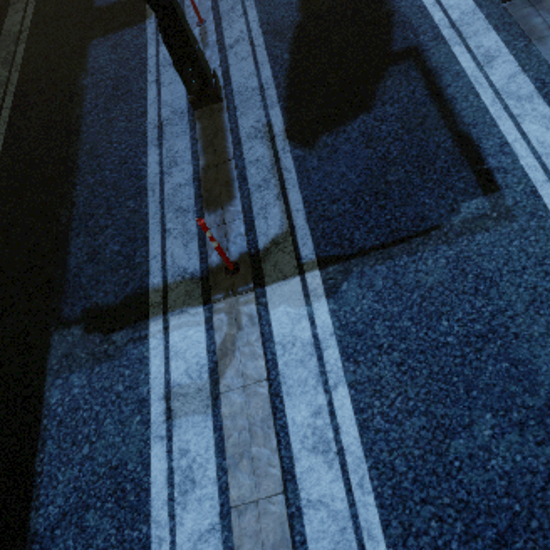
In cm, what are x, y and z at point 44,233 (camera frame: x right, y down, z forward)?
(-341, -59, 864)

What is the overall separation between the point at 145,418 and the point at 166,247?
2.47 m

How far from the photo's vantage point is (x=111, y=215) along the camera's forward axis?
27.6 ft

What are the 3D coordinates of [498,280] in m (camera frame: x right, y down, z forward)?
(2.48, 0.07, 5.68)

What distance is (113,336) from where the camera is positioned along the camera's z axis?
23.0 feet

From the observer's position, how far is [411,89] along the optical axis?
7.95m

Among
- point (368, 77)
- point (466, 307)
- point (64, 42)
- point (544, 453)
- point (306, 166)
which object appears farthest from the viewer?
point (64, 42)

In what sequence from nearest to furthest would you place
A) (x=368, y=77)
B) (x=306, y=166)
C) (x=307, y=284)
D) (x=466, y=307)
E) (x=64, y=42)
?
(x=466, y=307), (x=307, y=284), (x=306, y=166), (x=368, y=77), (x=64, y=42)

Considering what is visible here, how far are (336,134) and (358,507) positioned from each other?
17.0 feet

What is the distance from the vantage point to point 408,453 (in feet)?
16.2

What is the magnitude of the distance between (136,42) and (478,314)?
8.98m

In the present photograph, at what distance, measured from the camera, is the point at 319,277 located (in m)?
6.51

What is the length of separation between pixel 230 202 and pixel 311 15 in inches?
175

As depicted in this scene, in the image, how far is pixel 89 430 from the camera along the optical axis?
6.31 meters

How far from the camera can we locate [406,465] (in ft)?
16.0

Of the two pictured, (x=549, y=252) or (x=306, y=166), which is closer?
(x=549, y=252)

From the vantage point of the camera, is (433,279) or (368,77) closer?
(433,279)

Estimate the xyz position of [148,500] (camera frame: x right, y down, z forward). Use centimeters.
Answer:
(-127, 232, 558)

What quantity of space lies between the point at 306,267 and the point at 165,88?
5146 millimetres

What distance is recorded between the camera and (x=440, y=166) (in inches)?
272

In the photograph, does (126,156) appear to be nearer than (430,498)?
No

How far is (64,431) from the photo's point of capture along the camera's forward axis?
21.0ft

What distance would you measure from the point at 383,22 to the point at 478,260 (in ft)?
17.2
